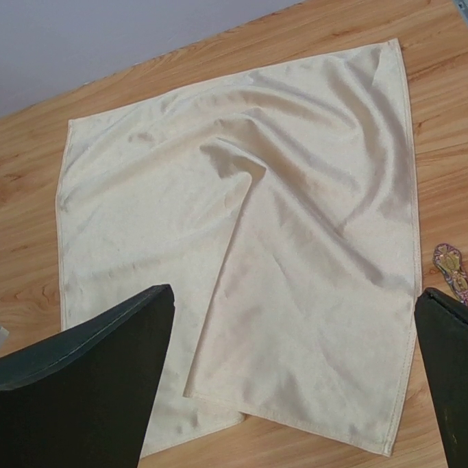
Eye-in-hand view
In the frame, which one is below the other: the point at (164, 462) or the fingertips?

The point at (164, 462).

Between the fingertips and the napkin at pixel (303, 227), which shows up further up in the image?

The napkin at pixel (303, 227).

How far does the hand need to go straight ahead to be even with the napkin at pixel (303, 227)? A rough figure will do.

9 inches.

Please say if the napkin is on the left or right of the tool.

Right.

